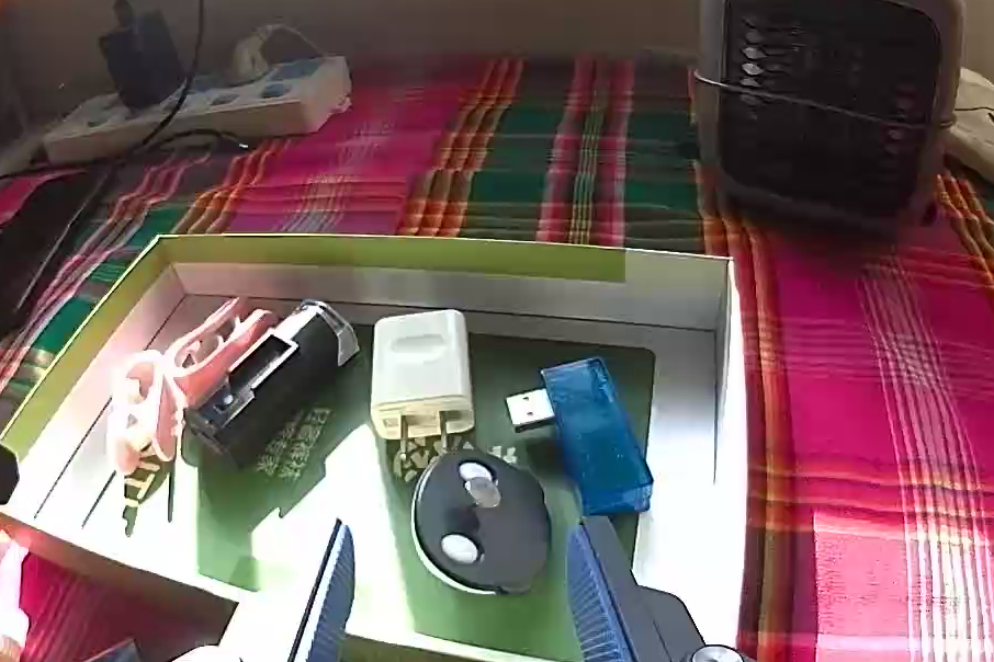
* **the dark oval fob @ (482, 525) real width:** 40 mm
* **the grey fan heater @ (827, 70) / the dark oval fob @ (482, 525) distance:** 221 mm
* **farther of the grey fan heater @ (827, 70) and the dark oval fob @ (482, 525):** the grey fan heater
